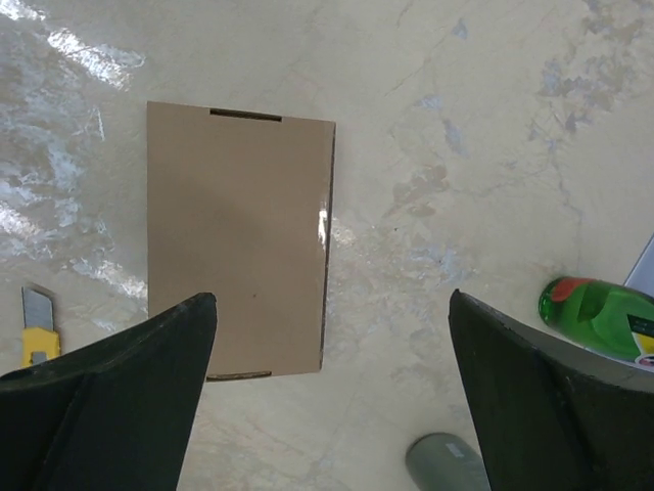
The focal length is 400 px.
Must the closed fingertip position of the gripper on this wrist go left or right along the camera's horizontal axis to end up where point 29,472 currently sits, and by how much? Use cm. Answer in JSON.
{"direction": "left", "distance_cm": 4.7}

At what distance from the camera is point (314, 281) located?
31.6 centimetres

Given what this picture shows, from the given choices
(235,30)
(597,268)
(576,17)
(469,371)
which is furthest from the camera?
(597,268)

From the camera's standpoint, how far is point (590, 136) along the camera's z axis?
419 mm

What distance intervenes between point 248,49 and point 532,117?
0.908ft

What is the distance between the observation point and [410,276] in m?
0.38

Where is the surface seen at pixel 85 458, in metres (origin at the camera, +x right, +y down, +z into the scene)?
(-0.046, 0.038, 0.073)

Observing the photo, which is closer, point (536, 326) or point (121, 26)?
point (121, 26)

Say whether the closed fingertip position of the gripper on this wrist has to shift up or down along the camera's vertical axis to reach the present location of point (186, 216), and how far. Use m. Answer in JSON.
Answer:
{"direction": "up", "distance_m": 0.043}

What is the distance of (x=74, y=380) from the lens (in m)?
0.07

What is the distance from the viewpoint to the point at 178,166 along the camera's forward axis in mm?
276

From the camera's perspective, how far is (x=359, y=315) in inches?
14.64

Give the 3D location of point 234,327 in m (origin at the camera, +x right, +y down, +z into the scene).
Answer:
(-0.076, 0.058, 0.305)

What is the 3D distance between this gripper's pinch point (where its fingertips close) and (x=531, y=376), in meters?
0.08

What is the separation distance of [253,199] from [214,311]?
0.523 feet

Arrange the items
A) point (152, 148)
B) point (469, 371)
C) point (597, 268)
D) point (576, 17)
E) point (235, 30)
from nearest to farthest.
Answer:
point (469, 371) < point (152, 148) < point (235, 30) < point (576, 17) < point (597, 268)

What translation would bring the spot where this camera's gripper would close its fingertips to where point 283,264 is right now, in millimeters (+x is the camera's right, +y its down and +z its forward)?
(-38, -8, 158)

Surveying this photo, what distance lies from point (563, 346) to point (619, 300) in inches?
13.20

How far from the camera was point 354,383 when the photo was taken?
0.38 metres

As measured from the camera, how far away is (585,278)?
410mm

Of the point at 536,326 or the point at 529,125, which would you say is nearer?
the point at 529,125

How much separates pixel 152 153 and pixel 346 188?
155 mm

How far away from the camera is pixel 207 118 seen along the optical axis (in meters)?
0.28

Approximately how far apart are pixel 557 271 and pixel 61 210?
0.47 metres

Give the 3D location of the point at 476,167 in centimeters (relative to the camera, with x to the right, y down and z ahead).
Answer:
(13.6, -8.1, 38.4)

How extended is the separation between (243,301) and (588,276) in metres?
0.38

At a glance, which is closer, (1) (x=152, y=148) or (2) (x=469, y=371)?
(2) (x=469, y=371)
